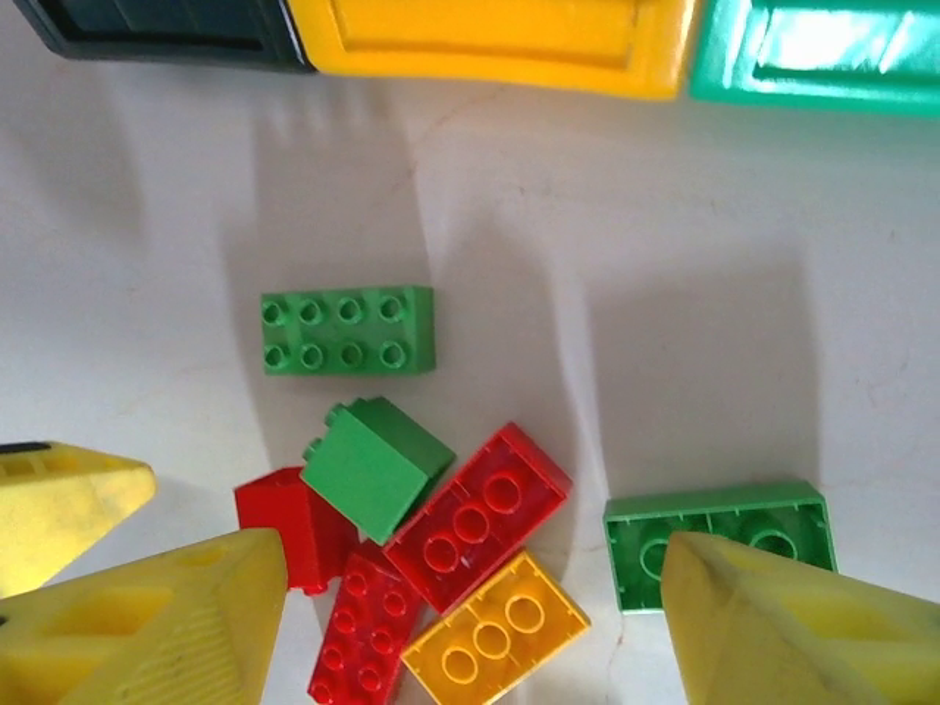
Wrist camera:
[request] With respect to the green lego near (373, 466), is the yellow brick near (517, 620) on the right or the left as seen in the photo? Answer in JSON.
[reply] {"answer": "right"}
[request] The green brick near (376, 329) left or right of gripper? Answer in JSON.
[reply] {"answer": "left"}
